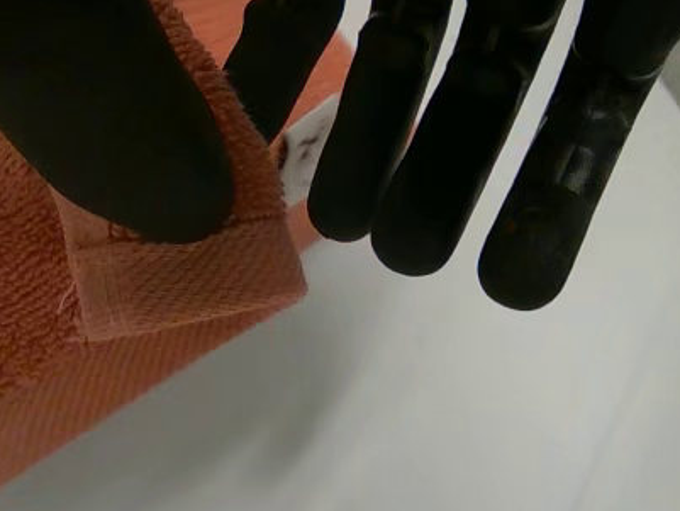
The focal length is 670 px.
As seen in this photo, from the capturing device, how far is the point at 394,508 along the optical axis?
24.5 centimetres

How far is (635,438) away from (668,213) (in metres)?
0.22

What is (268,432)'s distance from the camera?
22.9cm

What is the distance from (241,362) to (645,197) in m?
0.37

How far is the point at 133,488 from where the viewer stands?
0.20 metres

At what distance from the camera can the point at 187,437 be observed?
21.2cm

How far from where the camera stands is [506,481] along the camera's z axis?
0.927ft

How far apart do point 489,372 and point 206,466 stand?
14.6 cm

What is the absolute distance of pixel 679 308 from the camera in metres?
0.44

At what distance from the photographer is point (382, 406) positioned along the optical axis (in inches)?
10.34

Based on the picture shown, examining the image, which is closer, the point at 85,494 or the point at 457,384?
the point at 85,494

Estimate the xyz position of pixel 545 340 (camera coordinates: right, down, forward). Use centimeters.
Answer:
(10.3, 4.3, 33.8)

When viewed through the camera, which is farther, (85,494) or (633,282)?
(633,282)

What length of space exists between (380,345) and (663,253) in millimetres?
283

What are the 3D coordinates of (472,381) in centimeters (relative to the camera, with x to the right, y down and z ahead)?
(5.9, 5.6, 29.6)

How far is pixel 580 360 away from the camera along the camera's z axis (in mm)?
349

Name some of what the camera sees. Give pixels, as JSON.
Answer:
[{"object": "small white tag", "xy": [299, 143]}]

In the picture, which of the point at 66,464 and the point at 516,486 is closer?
the point at 66,464
